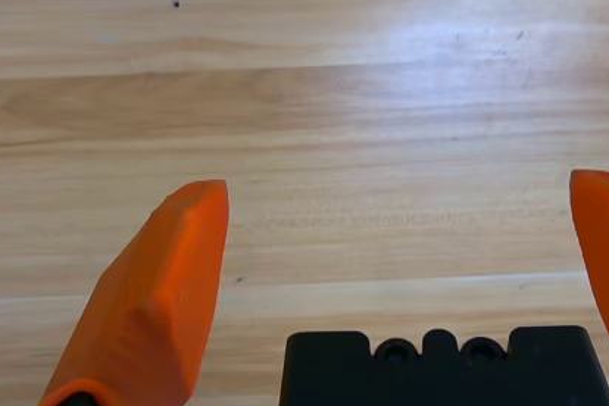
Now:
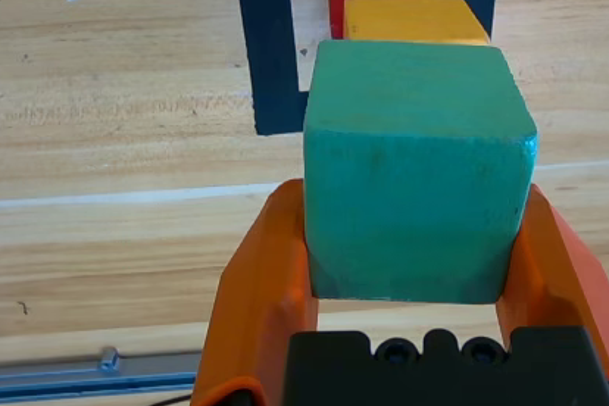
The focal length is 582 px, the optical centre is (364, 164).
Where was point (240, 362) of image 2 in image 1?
on the gripper
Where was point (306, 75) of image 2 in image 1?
out of view
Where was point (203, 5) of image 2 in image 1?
out of view
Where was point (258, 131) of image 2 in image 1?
out of view
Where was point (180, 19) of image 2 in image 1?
out of view
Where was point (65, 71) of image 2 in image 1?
out of view
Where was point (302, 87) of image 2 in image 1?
out of view
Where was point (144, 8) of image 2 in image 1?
out of view
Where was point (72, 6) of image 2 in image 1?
out of view
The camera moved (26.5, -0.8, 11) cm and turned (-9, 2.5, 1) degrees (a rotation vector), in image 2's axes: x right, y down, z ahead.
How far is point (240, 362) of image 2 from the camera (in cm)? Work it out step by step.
In image 1: it moves with the camera, so can't triangulate
Depth ≈ 8.7 cm
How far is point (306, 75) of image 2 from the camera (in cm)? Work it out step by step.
In image 1: out of view, so can't triangulate
Depth ≈ 24.5 cm
